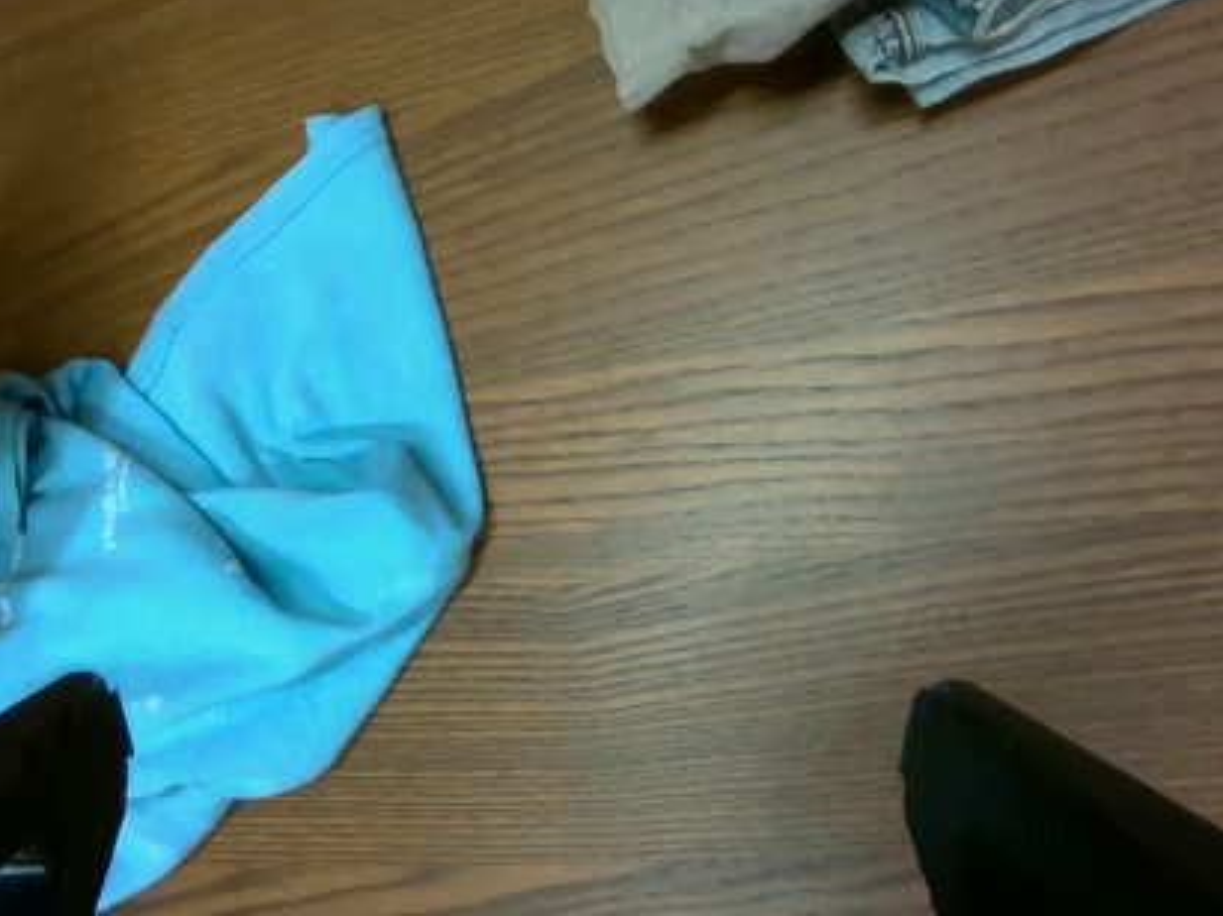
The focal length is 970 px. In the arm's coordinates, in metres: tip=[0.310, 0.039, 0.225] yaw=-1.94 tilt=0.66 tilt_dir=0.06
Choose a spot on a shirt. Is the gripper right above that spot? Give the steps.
Shirt: at (191, 560)
Going straight down, the gripper lands at: (736, 592)
Error right in the picture ≈ -0.186 m
Error up in the picture ≈ 0.009 m
Picture right, in the arm's axes = (cos(yaw), sin(yaw)) = (cos(-1.94), sin(-1.94)) = (-0.361, -0.933)
Picture up, in the arm's axes = (-sin(yaw), cos(yaw)) = (0.933, -0.361)
Move = error right * picture right + error up * picture up = -0.186 * (-0.361, -0.933) + 0.009 * (0.933, -0.361) = (0.076, 0.170) m
Goal = tip + move = (0.310, 0.039) + (0.076, 0.170) = (0.386, 0.209) m
Distance to move = sqrt(0.076^2 + 0.170^2) = 0.186 m
Lined up (within 0.02 m)? 0.186 >= 0.02, so no
